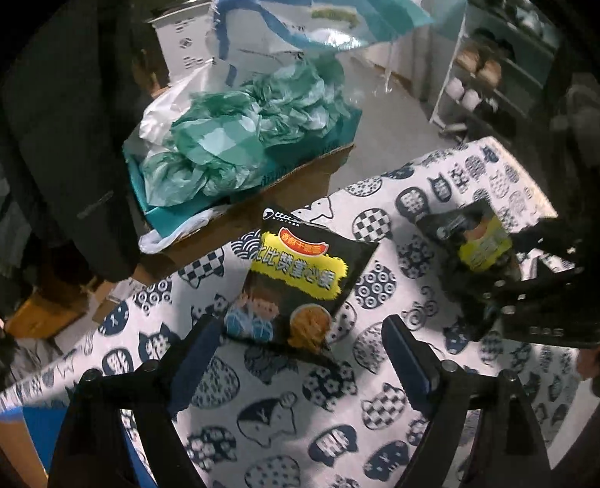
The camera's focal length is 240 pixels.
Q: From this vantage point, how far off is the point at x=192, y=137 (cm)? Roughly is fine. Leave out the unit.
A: 20
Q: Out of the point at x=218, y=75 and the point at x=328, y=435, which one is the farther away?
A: point at x=218, y=75
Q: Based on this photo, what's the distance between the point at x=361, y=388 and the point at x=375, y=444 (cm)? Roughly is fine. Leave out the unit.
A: 5
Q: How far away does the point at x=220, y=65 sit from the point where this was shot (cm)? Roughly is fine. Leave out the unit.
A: 28
